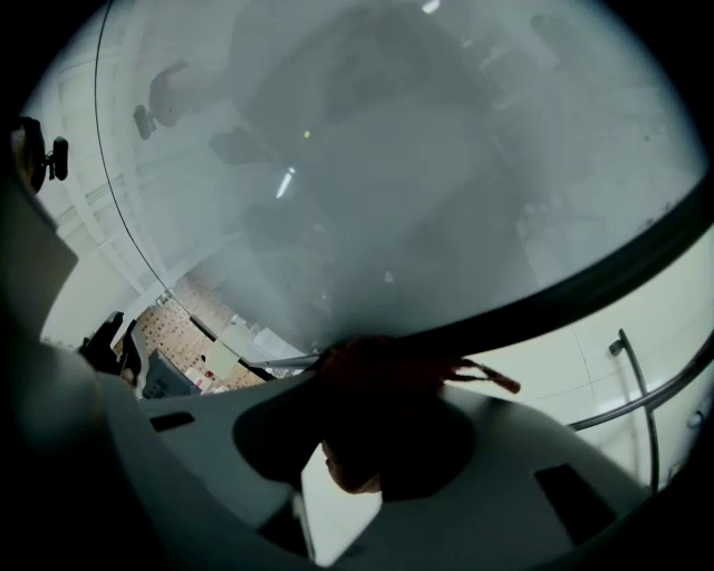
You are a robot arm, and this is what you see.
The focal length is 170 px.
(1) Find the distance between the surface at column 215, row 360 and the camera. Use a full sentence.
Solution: The scene depth at the surface at column 215, row 360 is 45 cm.
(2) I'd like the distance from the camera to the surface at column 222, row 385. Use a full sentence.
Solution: The range from the camera to the surface at column 222, row 385 is 177 cm.
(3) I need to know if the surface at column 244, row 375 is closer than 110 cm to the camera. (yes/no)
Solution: No.
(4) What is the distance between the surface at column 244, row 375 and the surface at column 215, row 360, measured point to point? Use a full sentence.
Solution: The distance separating the surface at column 244, row 375 and the surface at column 215, row 360 is roughly 220 cm.
